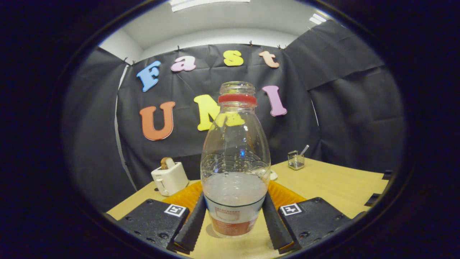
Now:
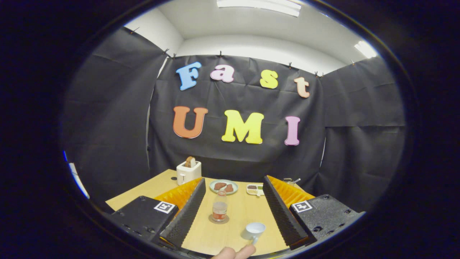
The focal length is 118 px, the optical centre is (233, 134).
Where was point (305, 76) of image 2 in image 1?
[269, 50]
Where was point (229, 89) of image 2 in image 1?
[193, 76]
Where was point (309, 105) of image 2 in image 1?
[283, 73]
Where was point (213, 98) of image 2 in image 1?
[178, 89]
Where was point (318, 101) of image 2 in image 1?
[290, 70]
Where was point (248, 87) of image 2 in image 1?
[213, 70]
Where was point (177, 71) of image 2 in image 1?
[138, 75]
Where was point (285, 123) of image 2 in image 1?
[265, 94]
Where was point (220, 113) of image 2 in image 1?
[189, 102]
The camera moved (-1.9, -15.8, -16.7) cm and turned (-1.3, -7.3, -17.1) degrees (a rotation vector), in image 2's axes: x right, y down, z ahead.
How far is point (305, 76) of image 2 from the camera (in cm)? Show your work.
Match in image 1: (269, 50)
Lens distortion: too large to triangulate
Estimated depth ≈ 102.0 cm
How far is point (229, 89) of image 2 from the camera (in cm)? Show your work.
Match in image 1: (193, 76)
Lens distortion: too large to triangulate
Estimated depth ≈ 97.4 cm
